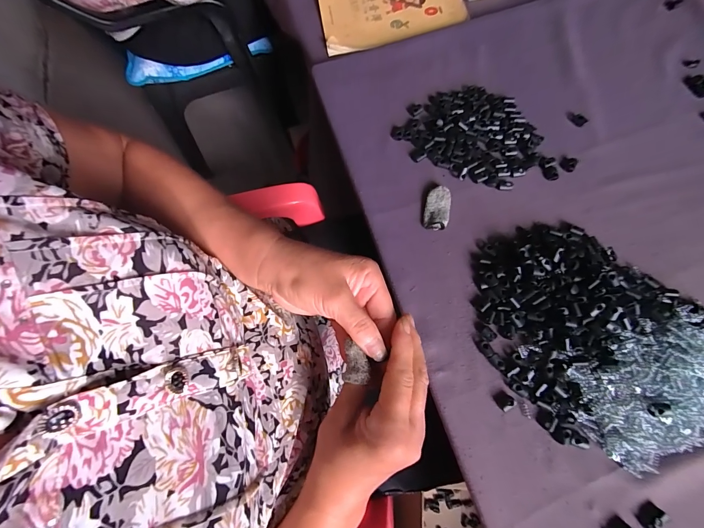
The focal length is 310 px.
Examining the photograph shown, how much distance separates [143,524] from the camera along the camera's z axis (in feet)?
0.49

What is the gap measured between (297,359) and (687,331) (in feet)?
1.20

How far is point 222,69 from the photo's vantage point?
733 millimetres

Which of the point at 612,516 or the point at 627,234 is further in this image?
the point at 627,234

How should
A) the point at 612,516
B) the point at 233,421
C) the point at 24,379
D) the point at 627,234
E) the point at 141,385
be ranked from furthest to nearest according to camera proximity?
the point at 627,234
the point at 612,516
the point at 233,421
the point at 141,385
the point at 24,379

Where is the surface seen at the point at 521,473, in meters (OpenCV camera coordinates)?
(0.155, 0.192, 0.289)

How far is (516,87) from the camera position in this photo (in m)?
0.39

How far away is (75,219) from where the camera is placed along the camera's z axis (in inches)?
6.64

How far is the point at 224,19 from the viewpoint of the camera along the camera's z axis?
1.982 ft

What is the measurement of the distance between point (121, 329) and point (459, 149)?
0.37 meters

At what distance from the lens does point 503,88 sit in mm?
394

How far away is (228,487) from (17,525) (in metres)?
0.08

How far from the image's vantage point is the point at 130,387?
16.0cm

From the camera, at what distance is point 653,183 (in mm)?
358

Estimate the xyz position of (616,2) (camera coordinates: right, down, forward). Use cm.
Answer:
(37.2, -36.7, 44.2)

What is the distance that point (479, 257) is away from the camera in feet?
1.12

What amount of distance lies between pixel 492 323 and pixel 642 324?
13.5cm

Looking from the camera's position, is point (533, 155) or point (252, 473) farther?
point (533, 155)

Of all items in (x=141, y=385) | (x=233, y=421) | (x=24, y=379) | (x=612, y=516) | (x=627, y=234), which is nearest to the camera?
(x=24, y=379)

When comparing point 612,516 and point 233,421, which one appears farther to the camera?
point 612,516

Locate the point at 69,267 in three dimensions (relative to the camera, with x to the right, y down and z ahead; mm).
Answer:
(-144, 2, 160)

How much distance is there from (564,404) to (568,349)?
0.05m

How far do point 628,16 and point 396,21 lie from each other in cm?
31.9
